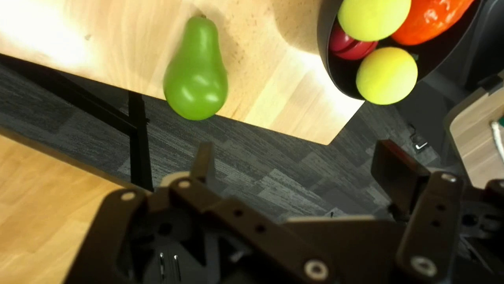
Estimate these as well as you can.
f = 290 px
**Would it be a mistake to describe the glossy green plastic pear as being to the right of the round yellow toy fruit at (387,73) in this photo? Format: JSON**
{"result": "yes"}

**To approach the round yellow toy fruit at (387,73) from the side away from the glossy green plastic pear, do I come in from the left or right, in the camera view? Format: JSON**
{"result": "right"}

